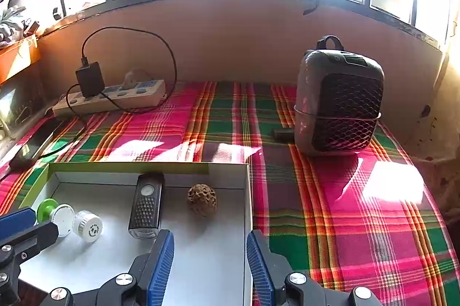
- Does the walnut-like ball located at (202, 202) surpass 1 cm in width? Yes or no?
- Yes.
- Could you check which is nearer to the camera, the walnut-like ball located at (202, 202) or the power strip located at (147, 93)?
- The walnut-like ball.
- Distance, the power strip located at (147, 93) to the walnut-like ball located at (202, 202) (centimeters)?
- Approximately 27.0 cm.
